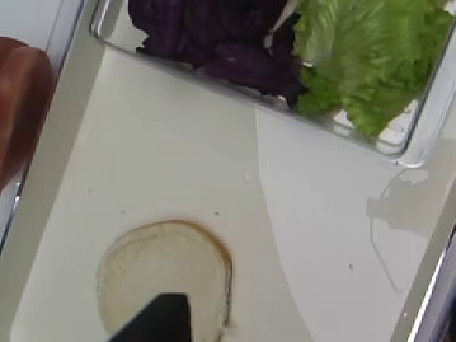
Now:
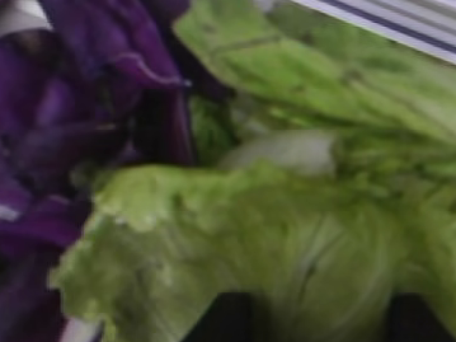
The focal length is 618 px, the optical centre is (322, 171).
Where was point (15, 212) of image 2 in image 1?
out of view
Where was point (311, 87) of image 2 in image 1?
out of view
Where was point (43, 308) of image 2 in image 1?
[274, 9]
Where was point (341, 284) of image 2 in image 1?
out of view
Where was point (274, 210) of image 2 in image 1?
out of view
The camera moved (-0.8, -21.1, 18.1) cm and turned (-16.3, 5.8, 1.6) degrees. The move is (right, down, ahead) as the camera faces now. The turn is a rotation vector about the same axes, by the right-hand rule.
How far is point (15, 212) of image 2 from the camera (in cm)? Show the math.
Match in image 1: out of view, so can't triangulate
Depth by eye ≈ 11.9 cm
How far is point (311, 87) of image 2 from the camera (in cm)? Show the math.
Match in image 1: out of view, so can't triangulate
Depth by eye ≈ 9.3 cm
